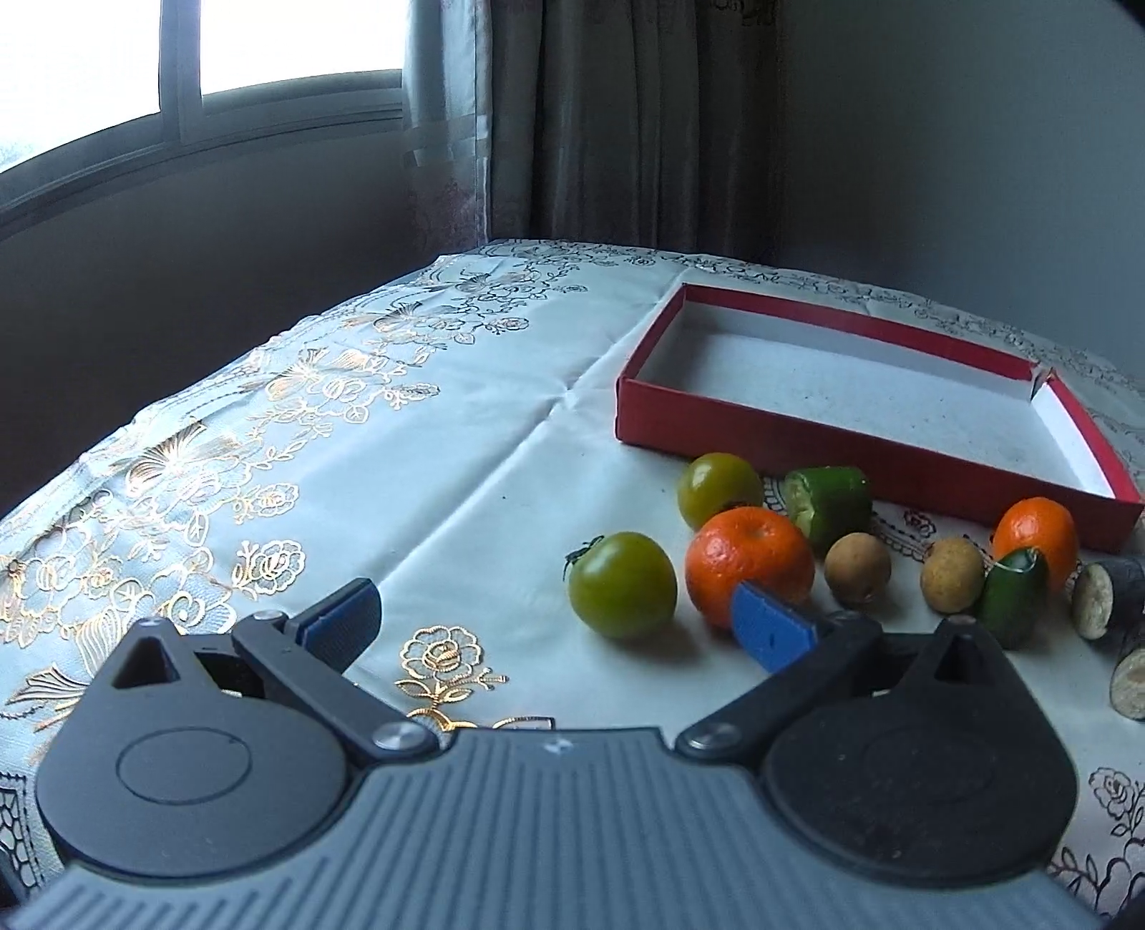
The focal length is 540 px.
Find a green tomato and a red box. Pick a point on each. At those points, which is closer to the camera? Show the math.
Green tomato: pixel (622, 579), depth ≈ 15.7 cm
Red box: pixel (956, 428), depth ≈ 27.4 cm
Compare the depths: 15.7 < 27.4
Answer: green tomato
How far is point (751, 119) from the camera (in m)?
1.028
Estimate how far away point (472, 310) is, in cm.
44.2
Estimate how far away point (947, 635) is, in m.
0.078
